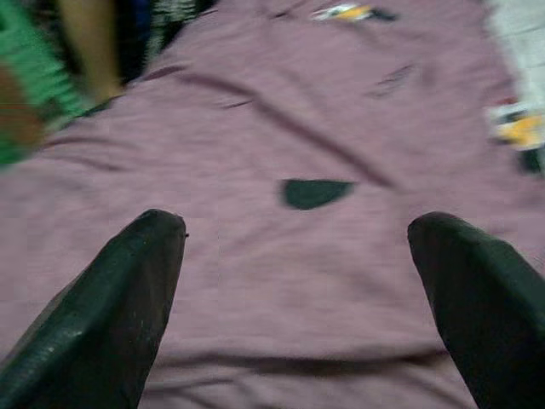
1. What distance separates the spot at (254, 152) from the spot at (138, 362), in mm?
~285 mm
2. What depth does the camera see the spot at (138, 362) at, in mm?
I'd say 71 mm.
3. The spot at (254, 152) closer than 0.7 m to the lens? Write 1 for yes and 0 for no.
1
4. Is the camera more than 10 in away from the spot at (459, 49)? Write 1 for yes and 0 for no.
1
